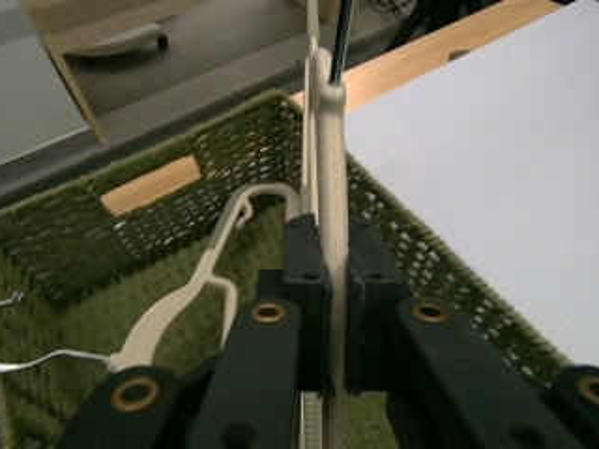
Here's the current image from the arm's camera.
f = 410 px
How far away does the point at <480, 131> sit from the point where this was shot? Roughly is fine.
Looks like 48 cm.
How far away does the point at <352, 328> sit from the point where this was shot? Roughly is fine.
Looks like 8 cm.
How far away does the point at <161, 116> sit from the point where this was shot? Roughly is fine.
Looks like 151 cm.
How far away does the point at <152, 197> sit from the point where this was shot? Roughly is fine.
Looks like 45 cm.
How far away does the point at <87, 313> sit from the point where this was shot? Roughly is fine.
Looks like 35 cm.
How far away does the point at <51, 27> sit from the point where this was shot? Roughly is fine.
Looks like 116 cm.
